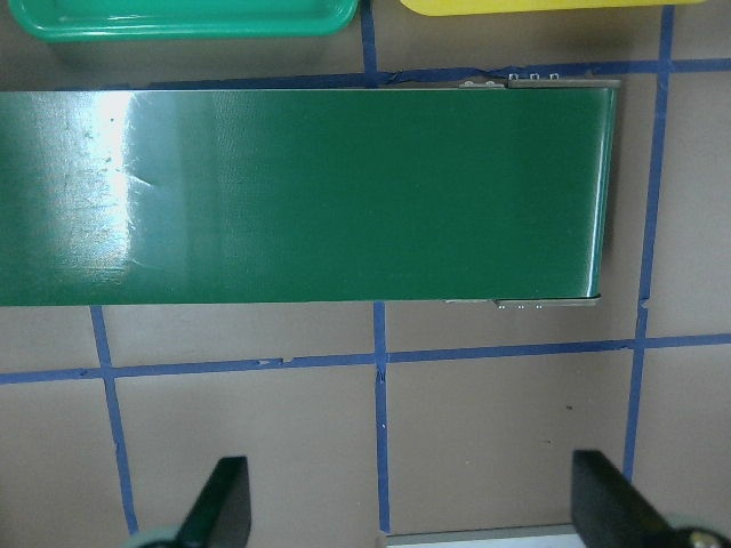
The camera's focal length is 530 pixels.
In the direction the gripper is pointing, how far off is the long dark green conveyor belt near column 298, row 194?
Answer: 22.5 cm.
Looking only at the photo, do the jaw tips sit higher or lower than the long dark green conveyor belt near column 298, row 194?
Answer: Lower.
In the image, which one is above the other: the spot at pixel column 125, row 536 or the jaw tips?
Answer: The jaw tips.
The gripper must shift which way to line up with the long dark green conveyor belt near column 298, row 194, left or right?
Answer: Left.
